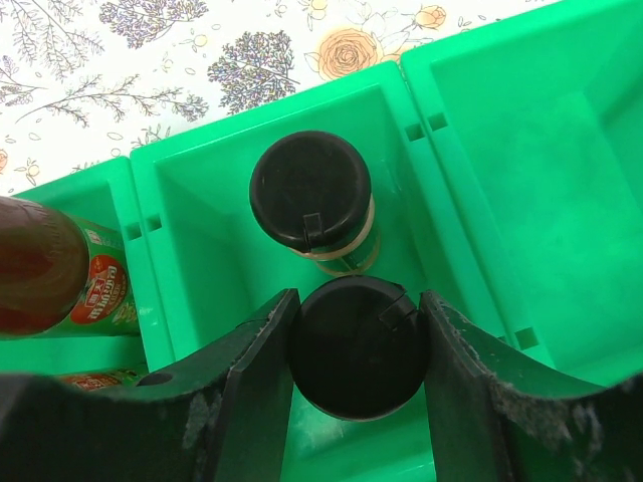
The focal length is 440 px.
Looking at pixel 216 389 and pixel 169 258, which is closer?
pixel 216 389

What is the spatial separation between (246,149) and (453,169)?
8.9cm

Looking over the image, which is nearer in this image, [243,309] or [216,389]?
[216,389]

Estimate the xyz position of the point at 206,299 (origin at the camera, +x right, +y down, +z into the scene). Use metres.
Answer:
(-0.049, 0.025, 0.190)

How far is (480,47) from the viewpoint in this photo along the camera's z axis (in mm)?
173

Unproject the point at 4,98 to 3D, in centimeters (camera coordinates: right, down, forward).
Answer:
(-21.0, -9.5, 30.8)

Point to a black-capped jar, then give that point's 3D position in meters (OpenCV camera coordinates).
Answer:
(360, 351), at (0.011, 0.031, 0.121)

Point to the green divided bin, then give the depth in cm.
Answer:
(574, 171), 23.1 cm

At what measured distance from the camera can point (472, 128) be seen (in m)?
0.240

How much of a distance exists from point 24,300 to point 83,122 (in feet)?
0.583

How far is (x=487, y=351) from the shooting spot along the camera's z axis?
3.42 inches

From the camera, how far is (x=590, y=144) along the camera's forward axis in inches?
9.12

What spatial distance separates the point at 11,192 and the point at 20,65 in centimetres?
9.0

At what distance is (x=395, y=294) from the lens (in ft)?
0.404

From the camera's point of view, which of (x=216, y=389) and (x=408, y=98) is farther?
(x=408, y=98)

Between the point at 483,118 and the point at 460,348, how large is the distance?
18.0 centimetres

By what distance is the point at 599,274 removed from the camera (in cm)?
21.8

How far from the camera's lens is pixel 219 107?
0.280m

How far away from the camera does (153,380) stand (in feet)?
0.252
